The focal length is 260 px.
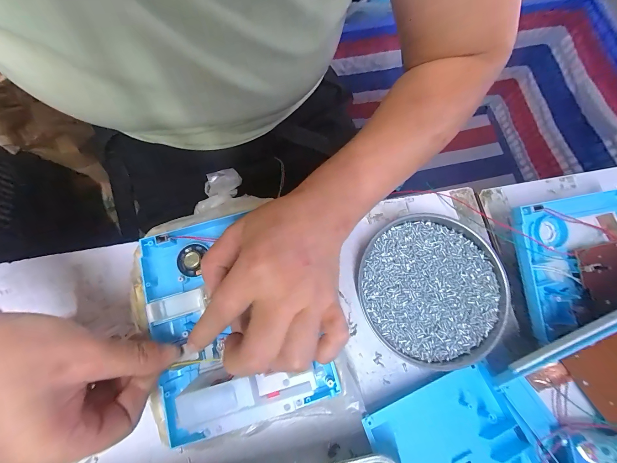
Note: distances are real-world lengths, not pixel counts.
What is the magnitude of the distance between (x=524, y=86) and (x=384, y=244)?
1.116 meters

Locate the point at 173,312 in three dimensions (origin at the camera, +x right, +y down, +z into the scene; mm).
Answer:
(-112, 67, 219)

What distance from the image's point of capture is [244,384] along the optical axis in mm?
176

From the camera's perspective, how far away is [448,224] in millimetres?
267

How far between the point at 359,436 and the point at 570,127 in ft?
3.542

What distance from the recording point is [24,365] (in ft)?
0.439

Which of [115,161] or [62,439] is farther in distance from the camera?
[115,161]

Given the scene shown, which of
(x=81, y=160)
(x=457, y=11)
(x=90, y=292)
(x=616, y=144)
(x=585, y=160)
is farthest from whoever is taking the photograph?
(x=585, y=160)

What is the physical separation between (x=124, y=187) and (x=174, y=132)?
0.168 meters

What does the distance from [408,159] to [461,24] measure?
0.126 meters

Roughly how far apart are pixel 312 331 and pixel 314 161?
0.831 ft

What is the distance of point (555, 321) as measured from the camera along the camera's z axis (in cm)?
24.5

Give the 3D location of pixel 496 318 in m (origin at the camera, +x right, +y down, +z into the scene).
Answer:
(0.172, 0.080, 0.242)

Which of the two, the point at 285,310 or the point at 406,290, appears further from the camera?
the point at 406,290

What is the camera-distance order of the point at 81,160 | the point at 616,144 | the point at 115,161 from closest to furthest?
the point at 115,161 → the point at 81,160 → the point at 616,144

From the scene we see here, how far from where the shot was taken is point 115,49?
0.163 metres

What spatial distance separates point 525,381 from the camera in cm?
21.2

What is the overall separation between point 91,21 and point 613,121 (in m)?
1.106

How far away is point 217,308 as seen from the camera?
0.167 m

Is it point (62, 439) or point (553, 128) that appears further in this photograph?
point (553, 128)

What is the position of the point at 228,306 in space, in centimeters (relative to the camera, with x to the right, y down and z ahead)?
(-4.9, 4.6, 16.4)

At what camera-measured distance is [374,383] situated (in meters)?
0.243

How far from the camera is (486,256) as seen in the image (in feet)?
0.836
